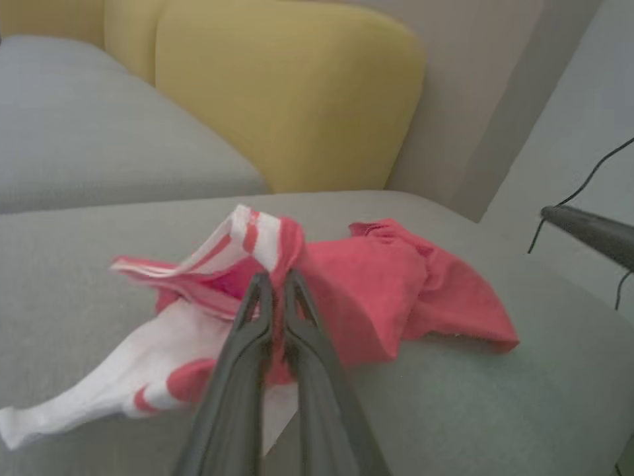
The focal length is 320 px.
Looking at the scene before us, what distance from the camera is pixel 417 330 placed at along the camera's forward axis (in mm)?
299

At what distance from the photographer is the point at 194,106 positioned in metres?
1.065

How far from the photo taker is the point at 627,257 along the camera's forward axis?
0.248m

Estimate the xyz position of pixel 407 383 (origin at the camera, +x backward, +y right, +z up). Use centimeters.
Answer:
(-27.0, 7.4, -12.0)

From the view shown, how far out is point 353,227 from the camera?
1.398 ft

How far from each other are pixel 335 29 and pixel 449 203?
1.510 ft

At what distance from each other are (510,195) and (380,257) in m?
0.742

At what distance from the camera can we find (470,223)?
667 mm

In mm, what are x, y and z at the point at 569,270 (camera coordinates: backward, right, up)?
(-809, 588, -76)

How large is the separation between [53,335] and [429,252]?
0.331m

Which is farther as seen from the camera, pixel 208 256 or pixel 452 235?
pixel 452 235

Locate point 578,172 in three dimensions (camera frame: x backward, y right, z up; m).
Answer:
(-0.769, 0.574, 0.143)

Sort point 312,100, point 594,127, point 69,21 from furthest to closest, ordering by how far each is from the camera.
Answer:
1. point 69,21
2. point 594,127
3. point 312,100

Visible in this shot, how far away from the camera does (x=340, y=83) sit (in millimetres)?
646

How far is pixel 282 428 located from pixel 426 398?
0.125 m

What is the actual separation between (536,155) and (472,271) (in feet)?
2.142

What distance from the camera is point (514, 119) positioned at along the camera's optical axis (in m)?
0.770

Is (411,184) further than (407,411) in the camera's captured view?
Yes

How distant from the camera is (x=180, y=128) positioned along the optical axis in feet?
2.512

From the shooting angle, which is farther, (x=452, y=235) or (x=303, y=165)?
(x=303, y=165)

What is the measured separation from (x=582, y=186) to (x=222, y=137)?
891 mm

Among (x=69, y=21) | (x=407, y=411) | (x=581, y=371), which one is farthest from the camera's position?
(x=69, y=21)

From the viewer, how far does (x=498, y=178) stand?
86.7 cm
